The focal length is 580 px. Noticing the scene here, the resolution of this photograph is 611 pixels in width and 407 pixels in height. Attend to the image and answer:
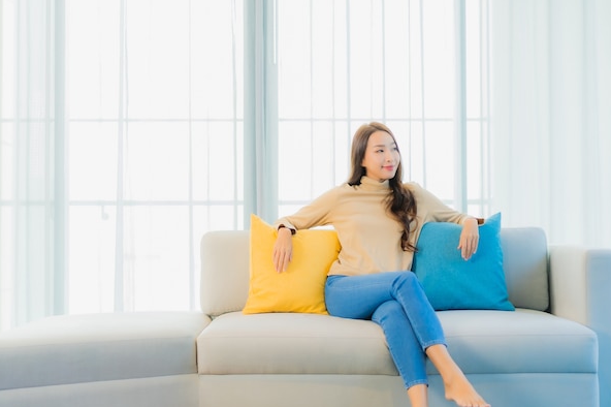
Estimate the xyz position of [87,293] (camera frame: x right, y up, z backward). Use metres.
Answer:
(-1.29, -0.53, -3.41)

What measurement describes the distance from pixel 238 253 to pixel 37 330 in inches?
35.3

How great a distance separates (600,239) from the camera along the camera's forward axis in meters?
3.39

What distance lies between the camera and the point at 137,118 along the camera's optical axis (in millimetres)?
3425

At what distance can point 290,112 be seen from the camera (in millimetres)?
3463

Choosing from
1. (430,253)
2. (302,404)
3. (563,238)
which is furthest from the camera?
(563,238)

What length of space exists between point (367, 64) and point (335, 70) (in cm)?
20

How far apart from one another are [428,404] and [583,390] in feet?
1.93

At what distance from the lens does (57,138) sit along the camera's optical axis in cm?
341

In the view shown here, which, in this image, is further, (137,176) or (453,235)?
(137,176)

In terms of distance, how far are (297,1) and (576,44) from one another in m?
1.67

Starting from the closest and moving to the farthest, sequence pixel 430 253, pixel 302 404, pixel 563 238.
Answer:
1. pixel 302 404
2. pixel 430 253
3. pixel 563 238

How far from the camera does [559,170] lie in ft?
11.2

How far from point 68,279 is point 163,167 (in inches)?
34.3

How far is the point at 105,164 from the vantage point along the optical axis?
135 inches

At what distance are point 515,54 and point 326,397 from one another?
93.4 inches

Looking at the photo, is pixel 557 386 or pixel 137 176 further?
pixel 137 176

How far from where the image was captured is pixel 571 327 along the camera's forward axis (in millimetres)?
2193

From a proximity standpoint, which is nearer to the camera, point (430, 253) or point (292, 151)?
point (430, 253)

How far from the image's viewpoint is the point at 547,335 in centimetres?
216

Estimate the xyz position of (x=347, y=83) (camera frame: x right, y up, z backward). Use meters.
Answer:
(0.25, 0.72, -3.44)

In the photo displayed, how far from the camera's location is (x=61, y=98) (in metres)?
3.42

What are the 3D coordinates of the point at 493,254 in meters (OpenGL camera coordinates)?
(0.83, -0.23, -2.55)
